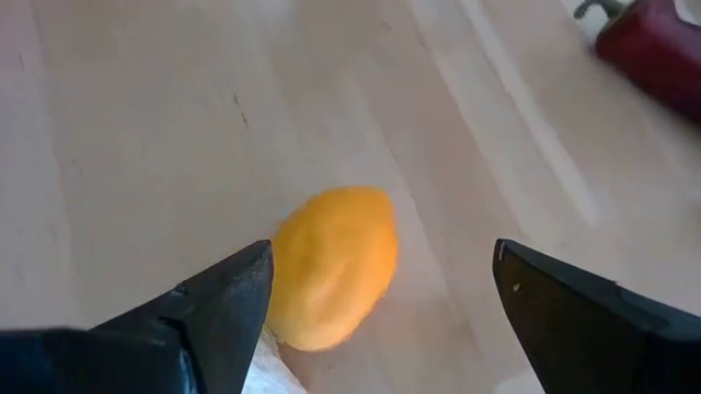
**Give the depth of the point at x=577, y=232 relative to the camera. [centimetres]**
~18.9 cm.

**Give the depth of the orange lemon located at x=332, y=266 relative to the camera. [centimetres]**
~14.0 cm.

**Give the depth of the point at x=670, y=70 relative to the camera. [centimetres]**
~18.7 cm.

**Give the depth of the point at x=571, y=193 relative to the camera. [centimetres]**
~19.5 cm.

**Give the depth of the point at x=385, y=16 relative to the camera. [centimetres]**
~23.0 cm.

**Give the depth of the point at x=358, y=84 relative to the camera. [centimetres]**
~21.8 cm.

